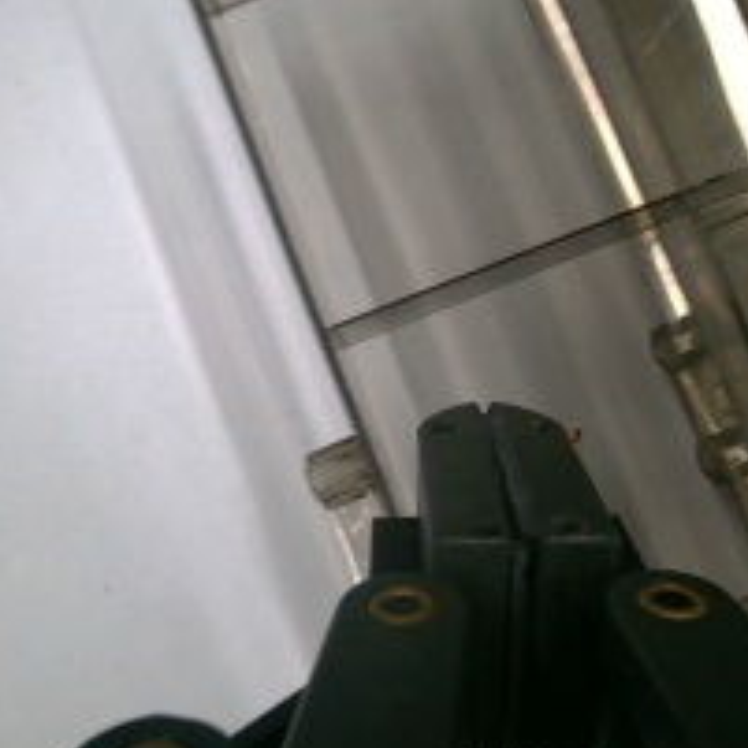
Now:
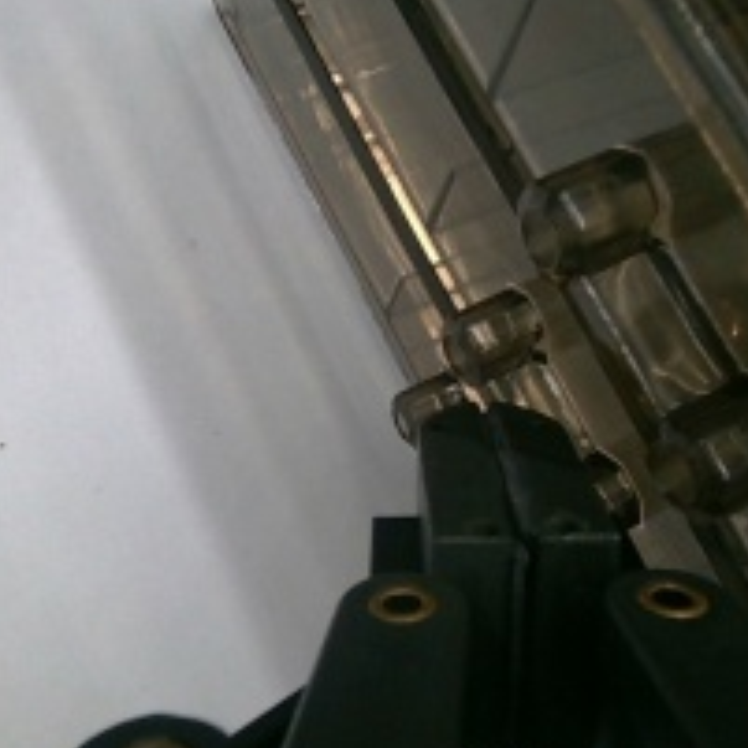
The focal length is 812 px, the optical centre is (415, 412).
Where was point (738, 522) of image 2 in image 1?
out of view
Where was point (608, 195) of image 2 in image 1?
out of view
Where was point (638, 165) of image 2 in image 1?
out of view
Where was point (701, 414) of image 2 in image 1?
out of view
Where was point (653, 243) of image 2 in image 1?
out of view
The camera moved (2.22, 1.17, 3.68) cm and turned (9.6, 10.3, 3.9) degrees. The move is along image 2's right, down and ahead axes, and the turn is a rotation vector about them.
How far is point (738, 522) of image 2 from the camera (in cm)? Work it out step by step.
Same point in image 1: out of view, so can't triangulate
Depth by eye ≈ 6.9 cm
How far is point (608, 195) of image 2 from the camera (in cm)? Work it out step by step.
Same point in image 1: out of view, so can't triangulate
Depth by eye ≈ 7.4 cm
